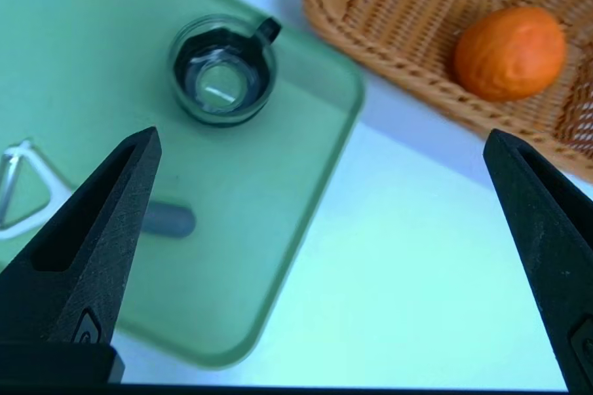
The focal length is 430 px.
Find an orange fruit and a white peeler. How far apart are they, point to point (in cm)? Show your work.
Orange fruit: at (510, 53), depth ~ 30.6 cm
White peeler: at (16, 195), depth ~ 30.6 cm
Gap across the image ~ 37.2 cm
Depth gap = 30.6 - 30.6 = 0.0 cm
Distance = sqrt(gap across the image**2 + depth gap**2) = sqrt(37.2**2 + 0.0**2) = 37.2 cm
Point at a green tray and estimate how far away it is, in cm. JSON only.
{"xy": [255, 198], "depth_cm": 33.6}
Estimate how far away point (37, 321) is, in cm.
6.3
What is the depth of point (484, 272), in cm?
36.1
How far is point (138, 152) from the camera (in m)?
0.104
